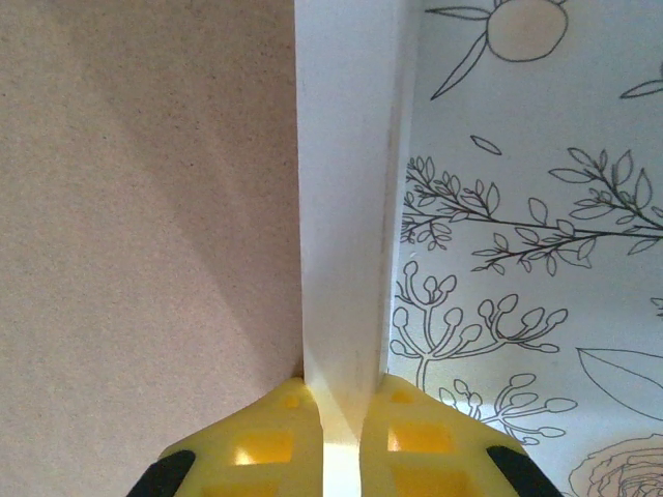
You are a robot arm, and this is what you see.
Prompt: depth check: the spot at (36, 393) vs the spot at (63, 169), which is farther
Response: That would be the spot at (36, 393).

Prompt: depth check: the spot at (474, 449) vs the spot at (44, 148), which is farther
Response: That would be the spot at (44, 148).

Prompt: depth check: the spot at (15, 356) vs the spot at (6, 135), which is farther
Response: That would be the spot at (15, 356).

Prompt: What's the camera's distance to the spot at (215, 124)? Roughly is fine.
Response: Close to 8 cm.

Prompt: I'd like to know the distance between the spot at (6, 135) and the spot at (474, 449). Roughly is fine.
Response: 12 cm

